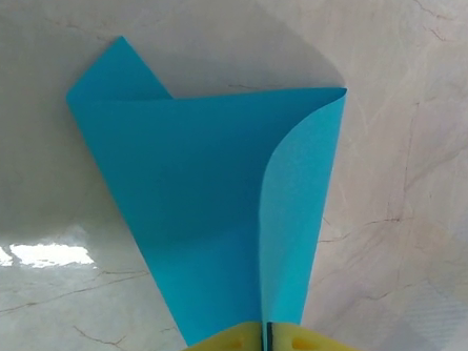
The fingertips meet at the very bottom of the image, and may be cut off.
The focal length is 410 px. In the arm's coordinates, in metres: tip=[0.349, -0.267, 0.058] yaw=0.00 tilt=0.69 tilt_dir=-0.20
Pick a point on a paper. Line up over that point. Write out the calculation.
Paper: at (218, 209)
Spot straight below the gripper: (193, 268)
Error right in the picture: about 0.010 m
Error up in the picture: about 0.015 m
Picture right, in the arm's axes = (cos(yaw), sin(yaw)) = (cos(0.00), sin(0.00)) = (1.000, 0.000)
Picture up, in the arm's axes = (-sin(yaw), cos(yaw)) = (0.000, 1.000)
Move = error right * picture right + error up * picture up = 0.010 * (1.000, 0.000) + 0.015 * (0.000, 1.000) = (0.010, 0.015) m
Target = tip + move = (0.349, -0.267) + (0.010, 0.015) = (0.359, -0.252) m
Length of the move = sqrt(0.010^2 + 0.015^2) = 0.018 m
Already lined up (within 0.02 m)? 0.018 < 0.02, so yes
